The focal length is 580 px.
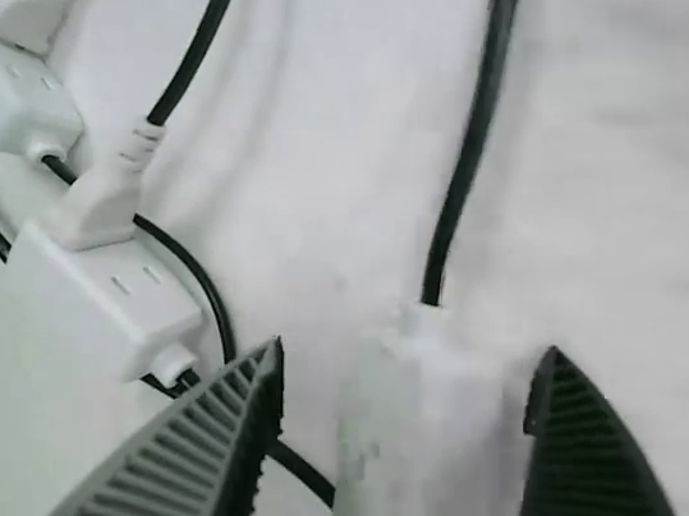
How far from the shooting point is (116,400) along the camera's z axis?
0.669 ft

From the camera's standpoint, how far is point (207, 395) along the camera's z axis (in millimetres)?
107

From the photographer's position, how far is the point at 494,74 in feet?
0.397

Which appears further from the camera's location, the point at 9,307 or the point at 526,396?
the point at 9,307

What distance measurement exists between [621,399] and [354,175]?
7.5 centimetres

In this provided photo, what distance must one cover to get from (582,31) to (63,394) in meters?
0.206

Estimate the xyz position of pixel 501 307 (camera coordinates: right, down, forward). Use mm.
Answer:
(34, 11, 128)

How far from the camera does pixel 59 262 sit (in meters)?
0.160

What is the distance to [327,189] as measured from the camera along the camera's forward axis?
14.6 cm

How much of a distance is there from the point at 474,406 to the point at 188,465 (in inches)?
2.28

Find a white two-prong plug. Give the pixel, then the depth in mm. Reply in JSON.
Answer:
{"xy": [421, 434], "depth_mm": 118}

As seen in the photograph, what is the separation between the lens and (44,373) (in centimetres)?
21.9

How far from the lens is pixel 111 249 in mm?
167

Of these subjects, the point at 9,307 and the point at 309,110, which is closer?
the point at 309,110

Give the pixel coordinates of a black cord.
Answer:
(472, 141)

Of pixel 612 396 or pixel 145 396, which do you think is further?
pixel 145 396

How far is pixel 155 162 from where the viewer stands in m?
0.171

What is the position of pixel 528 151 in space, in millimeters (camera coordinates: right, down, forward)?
(38, -22, 122)

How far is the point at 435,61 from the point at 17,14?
0.472 feet
